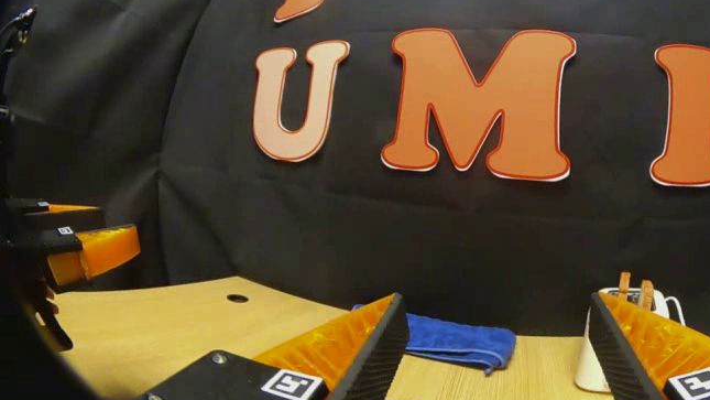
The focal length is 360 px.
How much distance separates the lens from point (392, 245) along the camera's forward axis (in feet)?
2.27

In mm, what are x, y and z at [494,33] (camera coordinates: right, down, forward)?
(240, -349, 546)

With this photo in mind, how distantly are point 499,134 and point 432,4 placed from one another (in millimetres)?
345

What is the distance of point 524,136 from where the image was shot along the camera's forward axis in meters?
0.53

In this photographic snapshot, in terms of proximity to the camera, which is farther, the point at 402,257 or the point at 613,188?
the point at 402,257

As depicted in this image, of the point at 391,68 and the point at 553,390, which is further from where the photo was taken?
the point at 391,68

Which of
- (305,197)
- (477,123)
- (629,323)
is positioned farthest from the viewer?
(305,197)

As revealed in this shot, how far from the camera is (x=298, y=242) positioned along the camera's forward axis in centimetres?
81.3

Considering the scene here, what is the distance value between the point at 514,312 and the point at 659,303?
278 millimetres

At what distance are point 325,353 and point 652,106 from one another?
62.7cm

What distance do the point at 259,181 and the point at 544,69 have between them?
0.69 meters

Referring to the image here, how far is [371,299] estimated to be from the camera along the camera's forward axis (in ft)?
2.43

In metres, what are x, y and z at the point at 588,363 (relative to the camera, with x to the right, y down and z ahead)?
(0.292, 0.285, 0.377)

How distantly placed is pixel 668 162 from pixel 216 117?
3.531 feet

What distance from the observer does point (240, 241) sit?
36.06 inches

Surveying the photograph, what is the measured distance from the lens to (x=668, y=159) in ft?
1.33

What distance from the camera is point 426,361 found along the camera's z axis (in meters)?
0.57

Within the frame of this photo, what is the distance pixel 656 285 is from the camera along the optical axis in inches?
17.59

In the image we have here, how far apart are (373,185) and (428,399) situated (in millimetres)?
447

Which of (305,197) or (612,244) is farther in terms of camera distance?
(305,197)

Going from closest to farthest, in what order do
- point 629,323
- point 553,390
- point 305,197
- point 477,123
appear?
point 629,323 → point 553,390 → point 477,123 → point 305,197

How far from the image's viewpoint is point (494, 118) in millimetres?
555

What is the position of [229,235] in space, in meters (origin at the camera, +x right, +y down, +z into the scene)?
(-0.356, 0.117, 0.936)
